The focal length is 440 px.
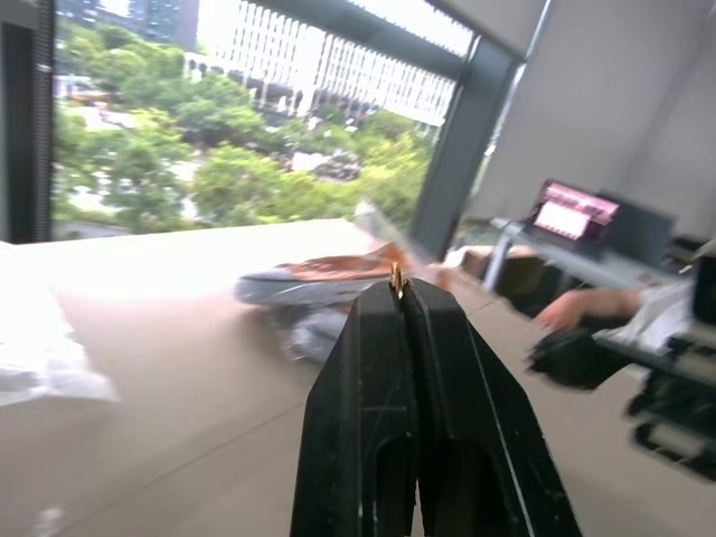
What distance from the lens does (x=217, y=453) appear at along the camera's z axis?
0.330 metres

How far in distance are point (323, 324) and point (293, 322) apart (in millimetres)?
50

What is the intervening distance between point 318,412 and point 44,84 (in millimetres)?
1012

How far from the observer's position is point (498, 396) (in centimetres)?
6.3

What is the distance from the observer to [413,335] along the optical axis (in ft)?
0.251

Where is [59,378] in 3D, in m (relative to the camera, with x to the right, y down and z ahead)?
(-0.224, 0.083, 0.329)

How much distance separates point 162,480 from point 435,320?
29.9 centimetres

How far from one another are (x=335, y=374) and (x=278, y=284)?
41.8 cm

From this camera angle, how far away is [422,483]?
6.4 cm

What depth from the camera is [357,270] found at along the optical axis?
1.697ft

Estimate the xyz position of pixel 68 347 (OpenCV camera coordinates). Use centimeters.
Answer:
(-24.0, 6.5, 36.4)

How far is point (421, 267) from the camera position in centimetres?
65.2

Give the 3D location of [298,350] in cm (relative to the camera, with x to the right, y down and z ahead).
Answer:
(-6.3, 8.6, 46.9)

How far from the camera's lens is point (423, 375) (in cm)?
6.7

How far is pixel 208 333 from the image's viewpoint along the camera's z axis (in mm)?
460

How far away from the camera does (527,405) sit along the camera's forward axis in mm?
63

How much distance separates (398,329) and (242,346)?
1.333ft

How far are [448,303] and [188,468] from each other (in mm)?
301
